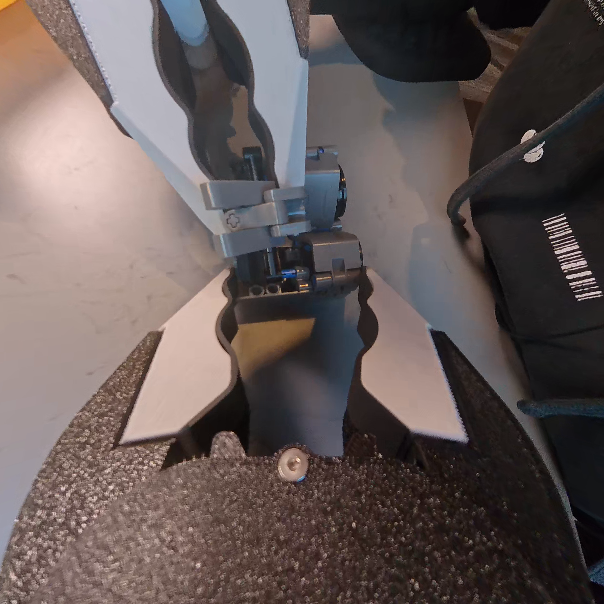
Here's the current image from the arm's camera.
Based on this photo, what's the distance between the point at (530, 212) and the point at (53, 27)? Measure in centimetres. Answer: I get 23.5 cm.
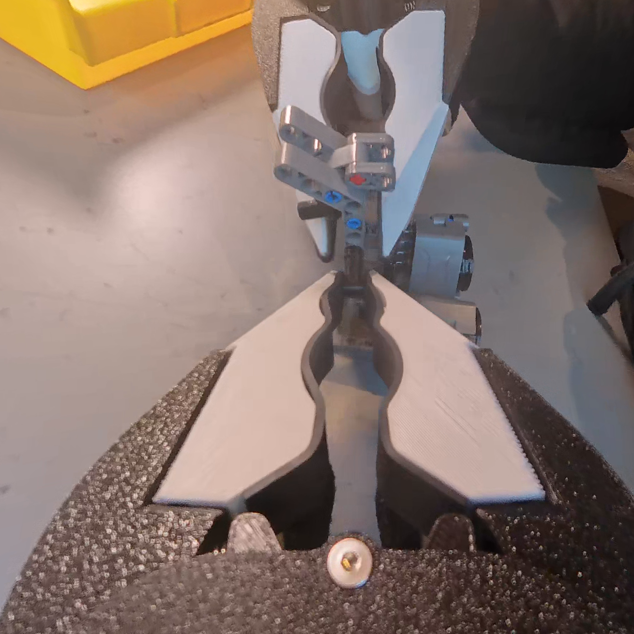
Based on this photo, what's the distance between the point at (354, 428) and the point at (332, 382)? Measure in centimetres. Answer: I get 2.4 cm.
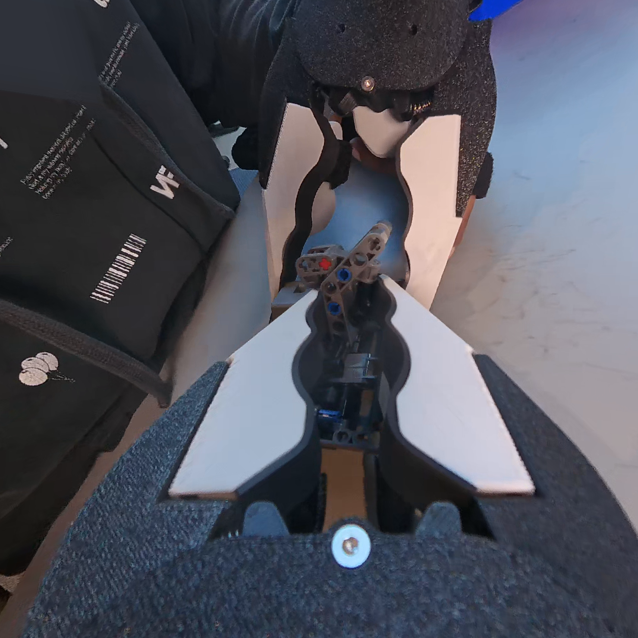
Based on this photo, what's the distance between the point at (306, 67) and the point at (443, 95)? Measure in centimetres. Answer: I get 6.1 cm.
